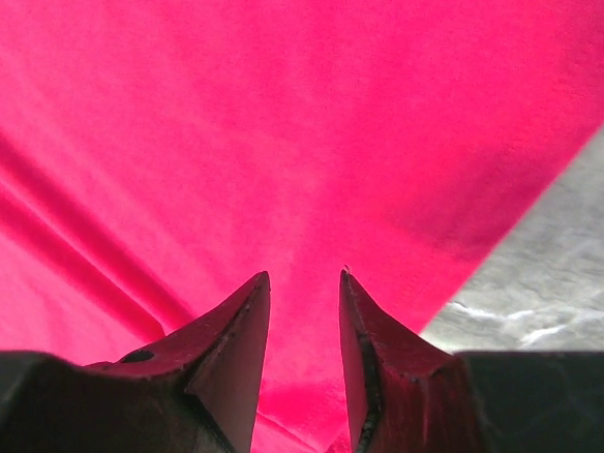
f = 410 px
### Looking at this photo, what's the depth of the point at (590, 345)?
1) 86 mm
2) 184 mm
2)

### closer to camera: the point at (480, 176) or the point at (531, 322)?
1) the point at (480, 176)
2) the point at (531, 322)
1)

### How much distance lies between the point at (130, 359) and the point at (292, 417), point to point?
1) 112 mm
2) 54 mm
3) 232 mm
3)

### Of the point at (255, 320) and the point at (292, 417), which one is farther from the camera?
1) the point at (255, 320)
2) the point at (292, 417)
2)

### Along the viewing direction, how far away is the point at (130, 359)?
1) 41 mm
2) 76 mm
2)

